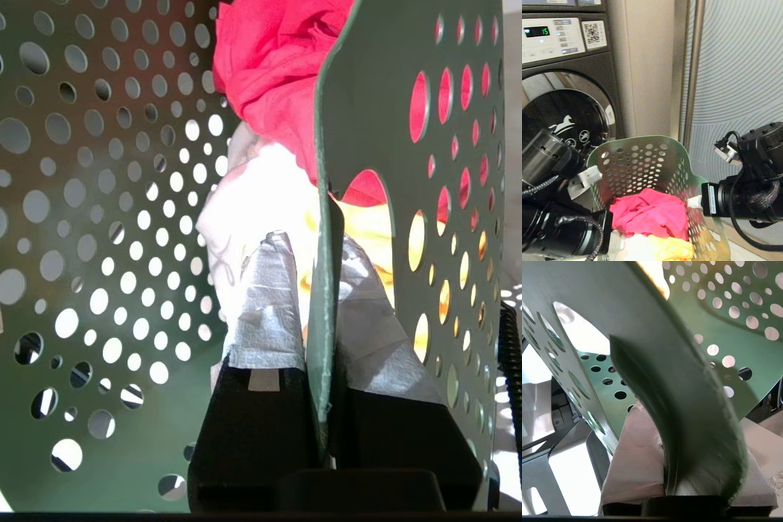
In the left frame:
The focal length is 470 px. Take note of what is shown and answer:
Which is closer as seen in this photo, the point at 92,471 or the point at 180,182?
the point at 92,471

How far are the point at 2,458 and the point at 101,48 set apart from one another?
21.9cm

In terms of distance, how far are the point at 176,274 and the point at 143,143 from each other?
0.088 meters

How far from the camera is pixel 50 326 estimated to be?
243 mm

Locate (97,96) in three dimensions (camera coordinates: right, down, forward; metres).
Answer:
(-0.095, -0.096, 0.270)

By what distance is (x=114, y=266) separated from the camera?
0.279 meters

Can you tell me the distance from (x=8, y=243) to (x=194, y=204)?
13.4 cm

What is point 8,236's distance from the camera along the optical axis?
23.1cm

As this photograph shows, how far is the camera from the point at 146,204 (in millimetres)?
299

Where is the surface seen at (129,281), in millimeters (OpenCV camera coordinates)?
(-82, 13, 288)

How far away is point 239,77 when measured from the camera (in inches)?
12.87

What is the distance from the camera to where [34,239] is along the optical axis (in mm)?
241

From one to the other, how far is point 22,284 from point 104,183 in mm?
75

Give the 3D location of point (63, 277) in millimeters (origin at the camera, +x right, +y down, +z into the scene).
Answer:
(-107, 9, 250)

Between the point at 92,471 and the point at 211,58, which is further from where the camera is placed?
the point at 211,58

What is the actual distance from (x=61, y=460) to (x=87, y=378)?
4.3 centimetres

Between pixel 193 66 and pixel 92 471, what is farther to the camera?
pixel 193 66

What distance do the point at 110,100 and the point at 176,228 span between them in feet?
0.297

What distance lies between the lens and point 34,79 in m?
0.239

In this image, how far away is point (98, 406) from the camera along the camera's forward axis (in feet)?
0.816

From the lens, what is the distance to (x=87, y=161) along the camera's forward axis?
0.875ft
